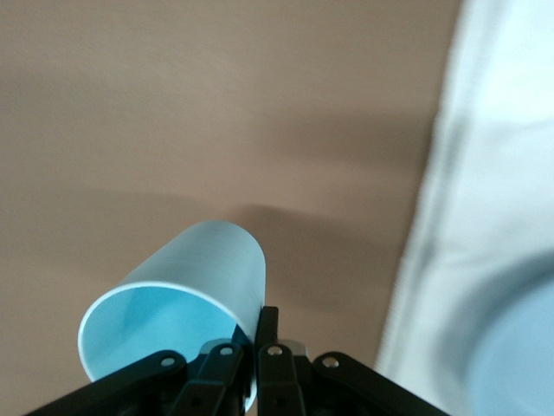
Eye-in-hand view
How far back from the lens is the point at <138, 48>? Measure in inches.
Approximately 9 in
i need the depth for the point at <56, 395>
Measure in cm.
Approximately 33 cm
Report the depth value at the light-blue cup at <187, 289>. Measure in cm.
Approximately 12 cm
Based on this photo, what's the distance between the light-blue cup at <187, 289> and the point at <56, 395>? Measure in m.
Approximately 0.32 m
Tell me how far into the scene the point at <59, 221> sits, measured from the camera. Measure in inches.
Approximately 11 in
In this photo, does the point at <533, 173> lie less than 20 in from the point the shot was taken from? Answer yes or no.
Yes
